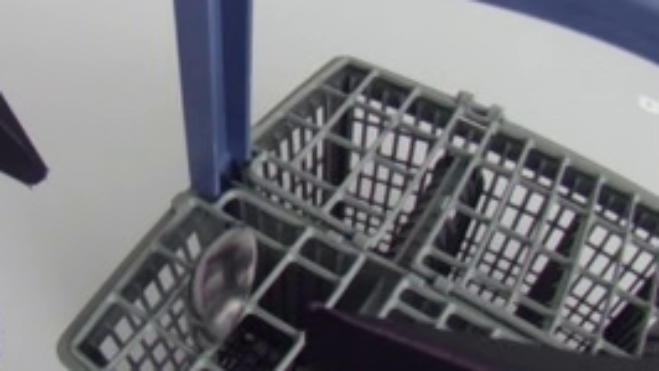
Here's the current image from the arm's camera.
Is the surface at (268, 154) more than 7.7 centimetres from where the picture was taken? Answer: Yes
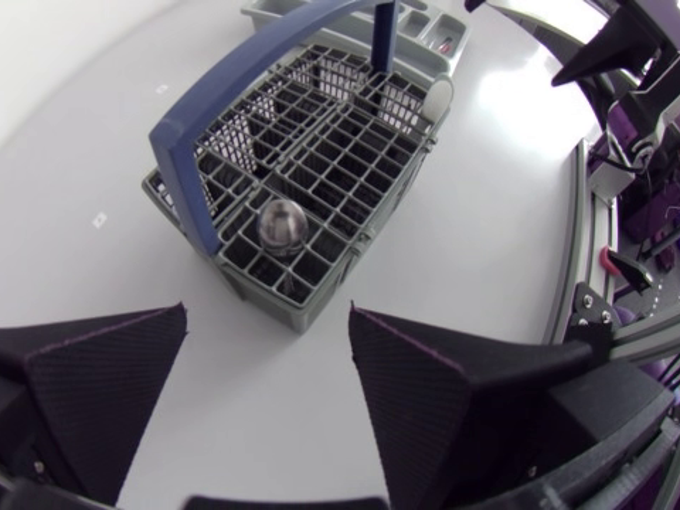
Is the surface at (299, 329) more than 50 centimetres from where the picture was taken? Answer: No
